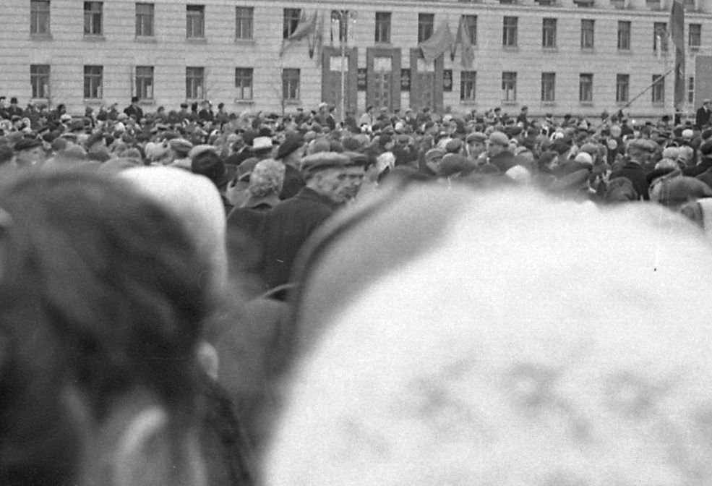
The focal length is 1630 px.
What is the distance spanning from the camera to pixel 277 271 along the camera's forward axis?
7271 mm

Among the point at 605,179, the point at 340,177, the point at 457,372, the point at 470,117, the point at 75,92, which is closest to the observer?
the point at 457,372

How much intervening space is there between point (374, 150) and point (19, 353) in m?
14.0

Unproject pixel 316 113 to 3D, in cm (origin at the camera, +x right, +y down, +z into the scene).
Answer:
(-98, -325, 4077)

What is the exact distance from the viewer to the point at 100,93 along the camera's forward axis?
57293 millimetres

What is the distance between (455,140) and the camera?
15101 mm

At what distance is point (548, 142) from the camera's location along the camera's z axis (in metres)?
16.5

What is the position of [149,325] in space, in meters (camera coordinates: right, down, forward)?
(-0.16, 0.06, 1.25)

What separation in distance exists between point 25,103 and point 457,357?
55.7 metres

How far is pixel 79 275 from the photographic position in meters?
1.22

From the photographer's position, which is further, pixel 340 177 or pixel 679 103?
pixel 679 103

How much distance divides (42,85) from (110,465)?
56102mm

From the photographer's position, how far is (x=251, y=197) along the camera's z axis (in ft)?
27.5

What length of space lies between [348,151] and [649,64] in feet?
200

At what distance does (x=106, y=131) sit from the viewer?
22.3 metres

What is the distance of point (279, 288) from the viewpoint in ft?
15.8

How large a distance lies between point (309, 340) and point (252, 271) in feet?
15.1

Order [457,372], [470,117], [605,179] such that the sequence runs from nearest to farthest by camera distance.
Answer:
[457,372] → [605,179] → [470,117]

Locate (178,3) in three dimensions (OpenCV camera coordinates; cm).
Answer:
(-633, -850, 5801)

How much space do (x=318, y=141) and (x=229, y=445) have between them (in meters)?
8.21

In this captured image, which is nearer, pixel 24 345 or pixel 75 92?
pixel 24 345

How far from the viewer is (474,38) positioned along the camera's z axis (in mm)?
62951

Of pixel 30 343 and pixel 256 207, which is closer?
pixel 30 343
